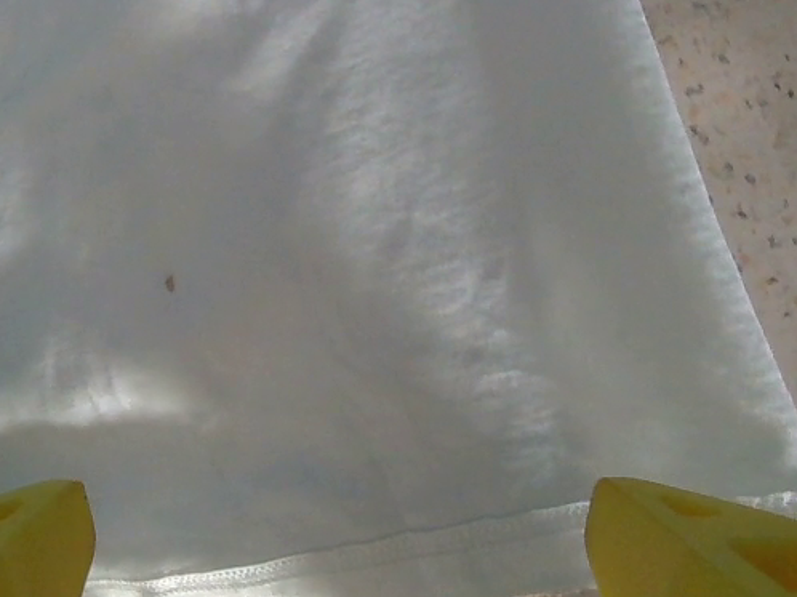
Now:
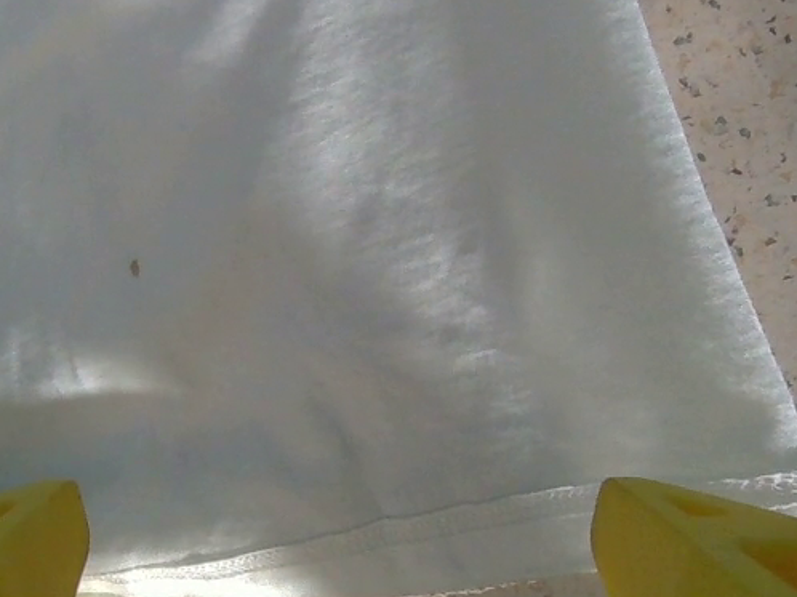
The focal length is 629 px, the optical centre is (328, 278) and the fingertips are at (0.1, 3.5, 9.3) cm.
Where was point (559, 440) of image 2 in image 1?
[579, 458]
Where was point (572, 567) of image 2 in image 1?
[582, 581]
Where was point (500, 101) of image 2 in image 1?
[525, 138]
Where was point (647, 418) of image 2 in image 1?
[664, 438]
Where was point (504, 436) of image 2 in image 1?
[526, 453]
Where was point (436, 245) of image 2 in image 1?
[462, 271]
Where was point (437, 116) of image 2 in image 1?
[465, 149]
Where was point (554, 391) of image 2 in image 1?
[575, 411]
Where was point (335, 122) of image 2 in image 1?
[368, 153]
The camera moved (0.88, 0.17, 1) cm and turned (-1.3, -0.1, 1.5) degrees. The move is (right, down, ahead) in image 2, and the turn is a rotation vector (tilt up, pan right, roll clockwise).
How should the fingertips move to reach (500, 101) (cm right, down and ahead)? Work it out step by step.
In image 1: (525, 138)
Lens distortion: small
Without the rotation = (525, 138) rotated by (1.3, 0.1, -1.5) degrees = (523, 118)
Shift in x = 523 - 500 = 23 px
Pixels from centre = 523 - 328 = 195 px
Depth = (focal length * move right - pixels from centre * move ahead) / shift = (629 * 0.88 - 195 * 1) / 23 = (553.52 - 195) / 23 = 358.52 / 23 = 15.6 cm
Right of the camera = (x - centre x) * depth / focal length = (500 - 328) * 15.6 / 629 = 4.3 cm
Down from the camera = (y - centre y) * depth / focal length = (101 - 278) * 15.6 / 629 = -4.4 cm
Offset = (right, down, depth) - fingertips = (4.3, -4.4, 15.6) - (0.1, 3.5, 9.3) = (4.2, -7.9, 6.3) cm
Between the fingers? no
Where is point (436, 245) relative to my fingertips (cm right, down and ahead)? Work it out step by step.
In image 1: (462, 271)
Lens distortion: small
Without the rotation = (462, 271) rotated by (1.3, 0.1, -1.5) degrees = (463, 253)
Shift in x = 463 - 436 = 27 px
Pixels from centre = 463 - 328 = 135 px
Depth = (focal length * move right - pixels from centre * move ahead) / shift = (629 * 0.88 - 135 * 1) / 27 = (553.52 - 135) / 27 = 418.52 / 27 = 15.5 cm
Right of the camera = (x - centre x) * depth / focal length = (436 - 328) * 15.5 / 629 = 2.7 cm
Down from the camera = (y - centre y) * depth / focal length = (245 - 278) * 15.5 / 629 = -0.8 cm
Offset = (right, down, depth) - fingertips = (2.7, -0.8, 15.5) - (0.1, 3.5, 9.3) = (2.6, -4.3, 6.2) cm
Between the fingers? no
